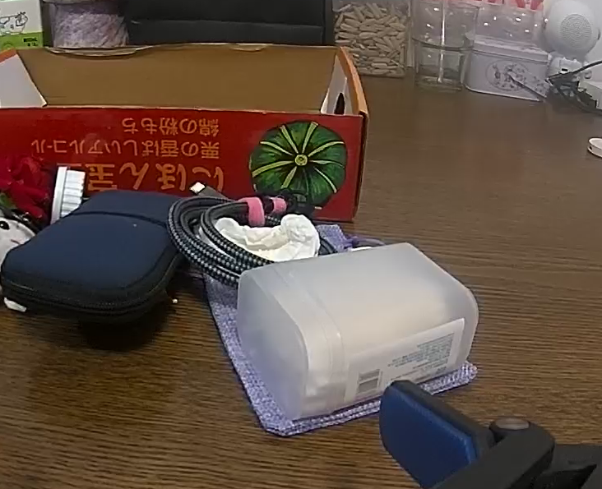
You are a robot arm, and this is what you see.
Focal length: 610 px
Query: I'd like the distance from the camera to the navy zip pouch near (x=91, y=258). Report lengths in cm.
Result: 25.3 cm.
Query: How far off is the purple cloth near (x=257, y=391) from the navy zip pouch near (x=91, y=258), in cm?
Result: 9.1 cm.
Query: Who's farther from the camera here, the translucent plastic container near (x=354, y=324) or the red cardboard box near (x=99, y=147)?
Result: The red cardboard box.
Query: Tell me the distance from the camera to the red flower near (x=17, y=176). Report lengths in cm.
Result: 33.0 cm.
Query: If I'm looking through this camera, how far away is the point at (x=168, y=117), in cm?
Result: 35.8 cm.
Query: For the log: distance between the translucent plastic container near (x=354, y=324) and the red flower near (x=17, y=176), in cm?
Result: 22.3 cm.
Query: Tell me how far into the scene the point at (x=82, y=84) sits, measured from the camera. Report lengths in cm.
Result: 57.2 cm.
